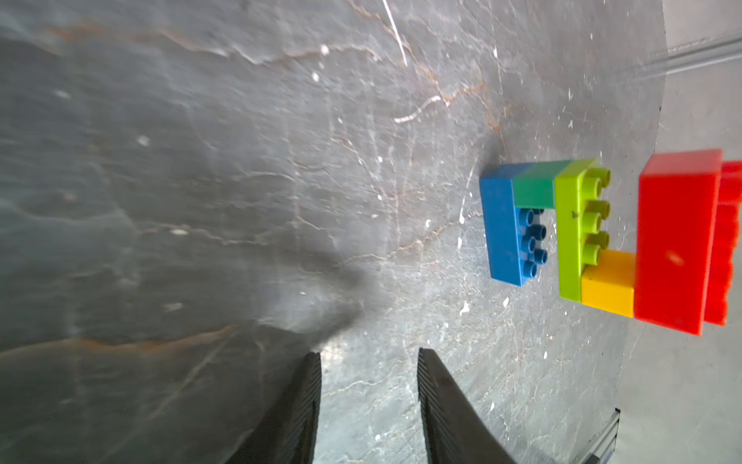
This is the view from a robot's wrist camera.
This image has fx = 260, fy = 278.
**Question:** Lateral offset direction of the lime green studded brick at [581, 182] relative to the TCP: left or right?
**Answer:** Right.

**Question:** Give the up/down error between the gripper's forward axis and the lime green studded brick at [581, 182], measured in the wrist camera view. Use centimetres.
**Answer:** It's 5.0 cm up.

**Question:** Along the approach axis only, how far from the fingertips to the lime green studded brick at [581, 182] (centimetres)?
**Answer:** About 5.0 cm, forward only.

